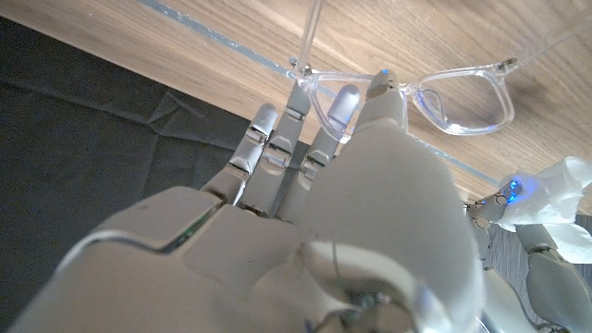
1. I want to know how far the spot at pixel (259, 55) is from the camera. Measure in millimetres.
Maybe 281 mm.
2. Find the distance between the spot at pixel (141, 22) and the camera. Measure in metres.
Roughly 0.28 m from the viewpoint.
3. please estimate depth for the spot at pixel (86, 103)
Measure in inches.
17 in from the camera.
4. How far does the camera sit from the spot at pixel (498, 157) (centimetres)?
Its depth is about 37 cm.
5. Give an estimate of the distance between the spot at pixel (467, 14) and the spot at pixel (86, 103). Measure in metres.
I get 0.64 m.
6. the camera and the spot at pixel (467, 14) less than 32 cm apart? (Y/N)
Y.
